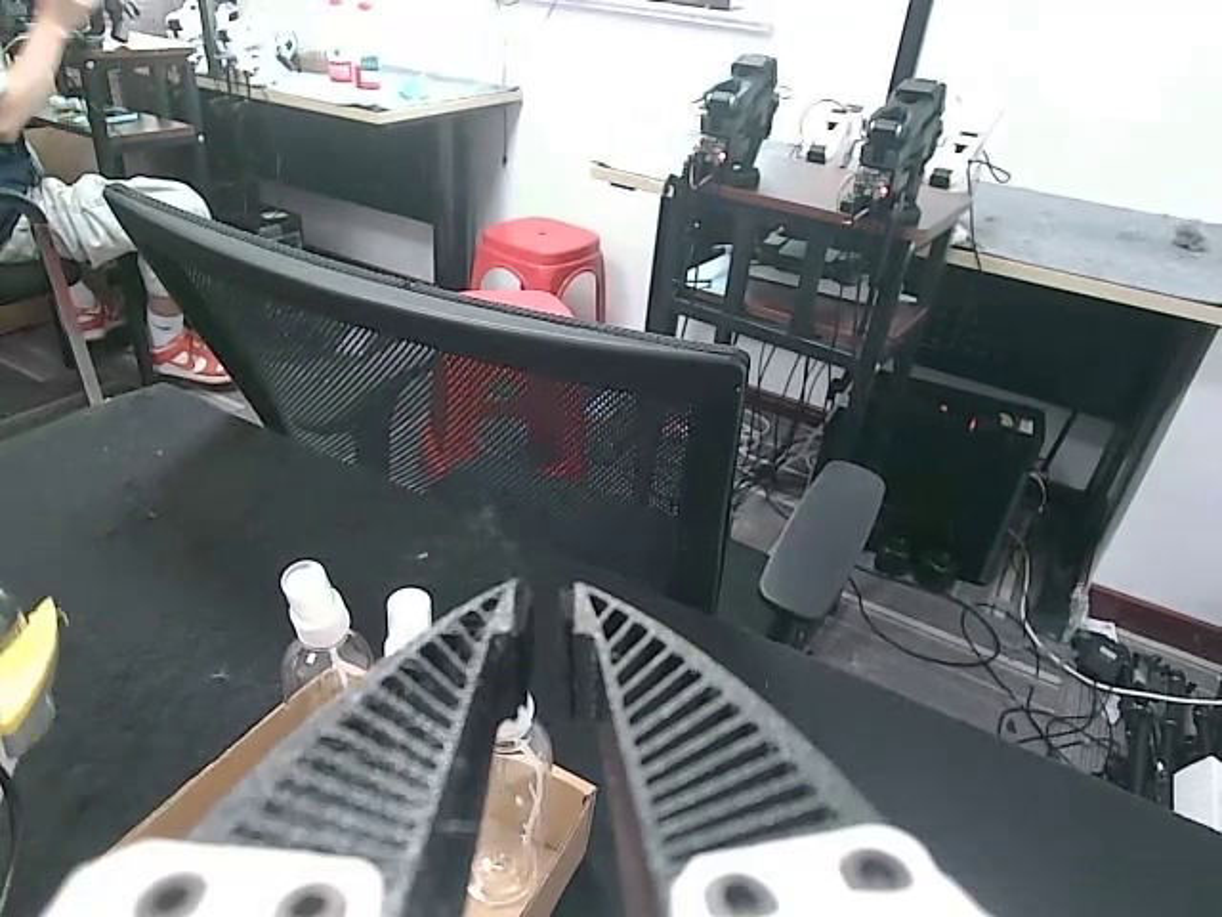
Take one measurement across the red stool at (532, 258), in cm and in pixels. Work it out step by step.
Real size ≈ 28.8 cm
Edges: (480, 245), (604, 277)
Apparent size = √((604 - 480)² + (277 - 245)²) = 128 px
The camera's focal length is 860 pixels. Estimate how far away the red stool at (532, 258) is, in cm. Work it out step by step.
Depth = focal length × real size / apparent size = 860 × 28.8 / 128 = 193.5 cm
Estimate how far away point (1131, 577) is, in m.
1.505
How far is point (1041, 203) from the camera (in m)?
1.383
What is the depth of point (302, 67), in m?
2.037
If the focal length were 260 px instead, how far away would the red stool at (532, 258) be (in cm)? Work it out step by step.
Depth = focal length × real size / apparent size = 260 × 28.8 / 128 = 58.5 cm
